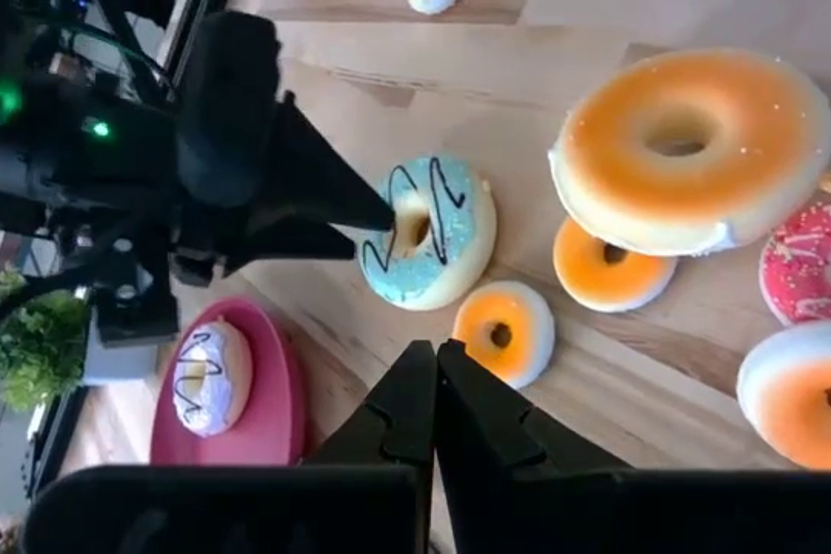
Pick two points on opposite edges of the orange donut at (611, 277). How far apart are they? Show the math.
Real size ≈ 4.3 cm
Edge pixels: (554, 253), (658, 293)
Apparent size = sqrt((658 - 554)^2 + (293 - 253)^2) = 111 px
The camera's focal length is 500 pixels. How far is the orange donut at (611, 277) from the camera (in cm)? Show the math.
Distance from the camera = focal length * real size / apparent size = 500 * 4.3 / 111 = 19.4 cm
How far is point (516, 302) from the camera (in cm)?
22.4
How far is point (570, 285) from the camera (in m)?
0.208
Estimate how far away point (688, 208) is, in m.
0.157
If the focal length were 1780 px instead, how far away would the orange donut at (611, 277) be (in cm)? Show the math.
Distance from the camera = focal length * real size / apparent size = 1780 * 4.3 / 111 = 69.0 cm
